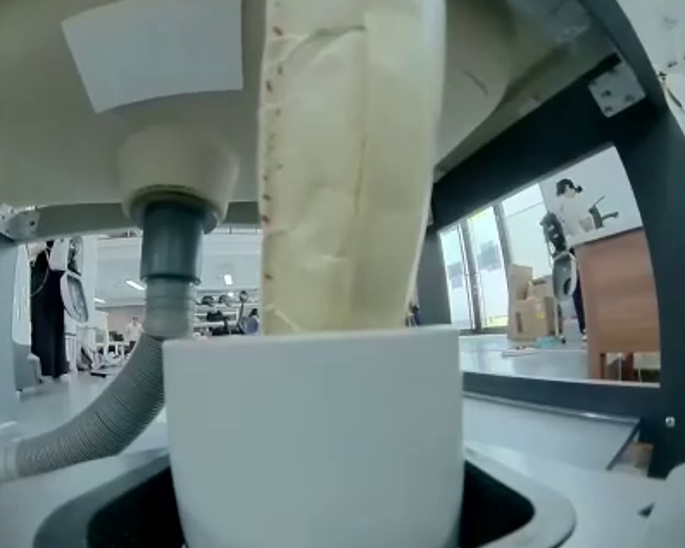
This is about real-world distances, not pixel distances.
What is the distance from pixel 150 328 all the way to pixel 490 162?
38.0 centimetres

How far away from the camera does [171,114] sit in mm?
115

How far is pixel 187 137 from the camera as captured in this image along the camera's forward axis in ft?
0.42

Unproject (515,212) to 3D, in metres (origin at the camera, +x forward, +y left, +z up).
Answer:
(3.821, -2.727, 1.048)

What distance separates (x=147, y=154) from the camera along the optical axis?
0.399ft

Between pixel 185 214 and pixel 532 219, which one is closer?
pixel 185 214

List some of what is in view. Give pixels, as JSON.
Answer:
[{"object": "pale label", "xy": [154, 43]}, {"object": "white cup", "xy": [313, 485]}, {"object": "cream bag", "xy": [349, 140]}, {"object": "sink basin", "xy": [11, 69]}]

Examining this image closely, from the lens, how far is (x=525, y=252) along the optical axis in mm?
3609

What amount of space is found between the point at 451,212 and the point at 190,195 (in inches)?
13.41

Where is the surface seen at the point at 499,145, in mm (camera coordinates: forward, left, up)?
(286, -188, 160)

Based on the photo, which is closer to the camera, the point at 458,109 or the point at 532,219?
the point at 458,109

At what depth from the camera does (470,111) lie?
0.17 m

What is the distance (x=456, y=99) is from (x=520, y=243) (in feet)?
14.65

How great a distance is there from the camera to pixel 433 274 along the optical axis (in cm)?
40.5

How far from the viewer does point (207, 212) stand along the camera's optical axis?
154mm

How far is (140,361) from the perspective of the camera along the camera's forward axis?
0.11 metres

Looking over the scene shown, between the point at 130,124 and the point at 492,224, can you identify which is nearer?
the point at 130,124

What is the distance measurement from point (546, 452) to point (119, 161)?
0.34 m
